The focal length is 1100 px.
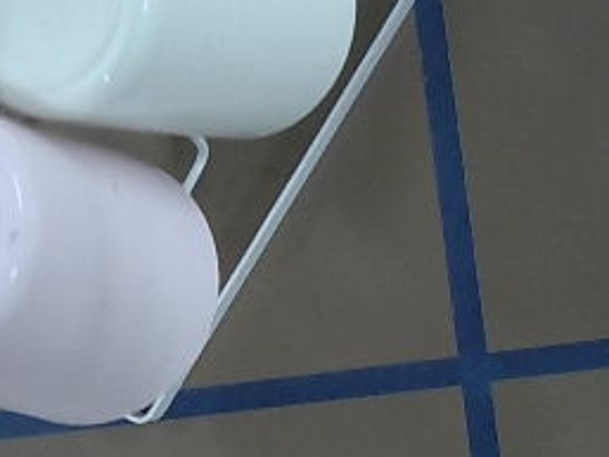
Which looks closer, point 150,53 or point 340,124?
point 150,53

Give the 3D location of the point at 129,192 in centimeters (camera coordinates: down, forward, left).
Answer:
(-0.8, 25.7, 4.0)

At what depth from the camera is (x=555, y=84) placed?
37.6cm

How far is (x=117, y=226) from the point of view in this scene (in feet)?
0.814

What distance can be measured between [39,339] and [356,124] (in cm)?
17.5

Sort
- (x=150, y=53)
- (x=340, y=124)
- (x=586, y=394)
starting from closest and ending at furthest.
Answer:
1. (x=150, y=53)
2. (x=586, y=394)
3. (x=340, y=124)

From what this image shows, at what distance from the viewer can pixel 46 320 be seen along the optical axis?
0.235 meters

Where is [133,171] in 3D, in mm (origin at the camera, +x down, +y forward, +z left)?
(-13, 265, 40)

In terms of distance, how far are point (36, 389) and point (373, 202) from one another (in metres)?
0.158

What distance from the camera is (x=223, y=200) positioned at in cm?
38.6

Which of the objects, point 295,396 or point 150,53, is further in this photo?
point 295,396

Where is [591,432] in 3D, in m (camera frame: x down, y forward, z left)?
(0.068, 0.359, -0.096)

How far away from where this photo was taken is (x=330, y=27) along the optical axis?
28.2 cm

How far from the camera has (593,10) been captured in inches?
14.84

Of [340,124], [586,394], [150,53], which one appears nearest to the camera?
[150,53]

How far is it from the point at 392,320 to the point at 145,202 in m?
0.134

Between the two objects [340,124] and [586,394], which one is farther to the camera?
[340,124]

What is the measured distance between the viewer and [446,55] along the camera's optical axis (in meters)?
0.382

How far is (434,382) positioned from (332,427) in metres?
0.038

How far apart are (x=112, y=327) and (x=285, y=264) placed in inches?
5.24

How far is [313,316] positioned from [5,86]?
162 mm

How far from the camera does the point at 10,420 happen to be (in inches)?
15.24

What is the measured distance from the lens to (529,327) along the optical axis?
366mm
